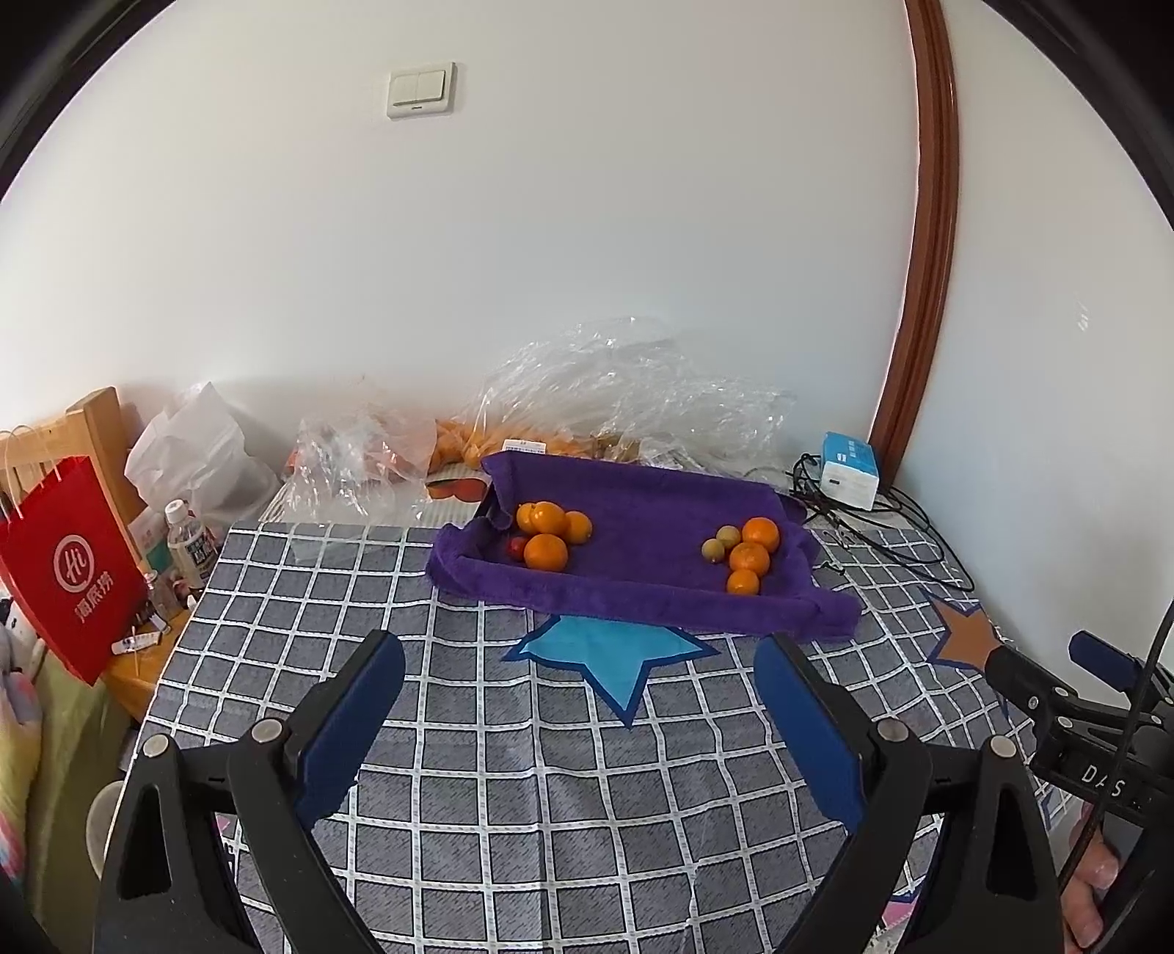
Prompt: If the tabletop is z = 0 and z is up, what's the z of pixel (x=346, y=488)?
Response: Its height is 34 millimetres.

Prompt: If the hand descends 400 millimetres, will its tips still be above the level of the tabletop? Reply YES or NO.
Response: NO

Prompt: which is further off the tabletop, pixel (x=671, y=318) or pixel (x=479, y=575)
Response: Pixel (x=671, y=318) is higher.

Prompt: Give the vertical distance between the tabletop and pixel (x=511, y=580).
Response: It's 27 millimetres up.

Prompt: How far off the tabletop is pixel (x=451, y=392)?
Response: Its height is 71 millimetres.

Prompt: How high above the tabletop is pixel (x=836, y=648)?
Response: Its height is 0 millimetres.

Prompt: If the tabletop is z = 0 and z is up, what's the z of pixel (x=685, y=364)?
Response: Its height is 138 millimetres.

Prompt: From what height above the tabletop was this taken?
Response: It's 286 millimetres up.

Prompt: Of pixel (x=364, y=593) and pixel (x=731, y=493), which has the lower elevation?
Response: Pixel (x=364, y=593) is lower.

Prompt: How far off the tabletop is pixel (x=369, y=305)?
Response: It's 202 millimetres up.

